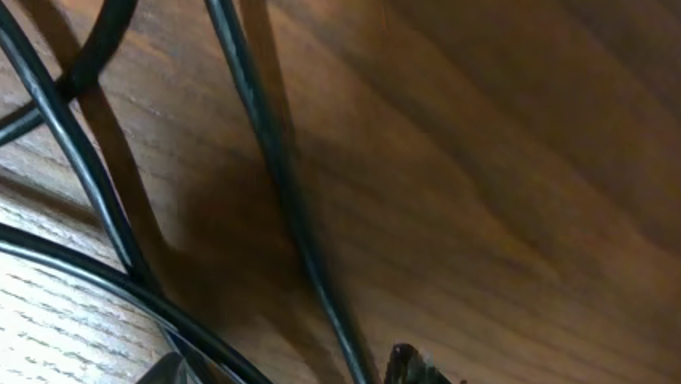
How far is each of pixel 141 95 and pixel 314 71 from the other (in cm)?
3.4

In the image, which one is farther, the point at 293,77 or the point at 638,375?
the point at 638,375

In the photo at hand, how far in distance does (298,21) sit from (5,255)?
73mm

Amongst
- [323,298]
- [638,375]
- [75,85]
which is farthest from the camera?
[638,375]

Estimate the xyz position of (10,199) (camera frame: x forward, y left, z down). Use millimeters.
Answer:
(91, 63, 1)

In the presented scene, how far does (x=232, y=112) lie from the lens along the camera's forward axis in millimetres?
102

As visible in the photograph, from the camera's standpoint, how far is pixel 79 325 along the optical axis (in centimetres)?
9.9

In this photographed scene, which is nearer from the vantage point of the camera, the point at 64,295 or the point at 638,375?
the point at 64,295

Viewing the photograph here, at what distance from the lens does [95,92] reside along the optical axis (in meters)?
0.093

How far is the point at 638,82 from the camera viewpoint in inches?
5.06

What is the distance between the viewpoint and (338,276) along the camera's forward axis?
11.4cm

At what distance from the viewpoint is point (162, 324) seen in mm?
101

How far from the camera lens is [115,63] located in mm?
94

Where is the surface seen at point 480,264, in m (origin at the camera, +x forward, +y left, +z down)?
(0.124, -0.032, 0.017)

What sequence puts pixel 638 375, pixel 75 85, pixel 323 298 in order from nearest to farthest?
pixel 75 85
pixel 323 298
pixel 638 375

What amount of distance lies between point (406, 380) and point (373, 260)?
0.037 metres

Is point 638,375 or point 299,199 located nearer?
point 299,199

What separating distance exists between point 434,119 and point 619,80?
0.046 meters

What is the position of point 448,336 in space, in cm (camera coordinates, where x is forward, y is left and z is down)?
(12.5, -2.5, 3.4)

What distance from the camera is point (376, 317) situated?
118mm

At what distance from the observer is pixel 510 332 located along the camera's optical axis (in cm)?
13.0

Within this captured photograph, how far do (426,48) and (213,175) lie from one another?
5.1 cm

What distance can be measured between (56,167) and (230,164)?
0.033 meters
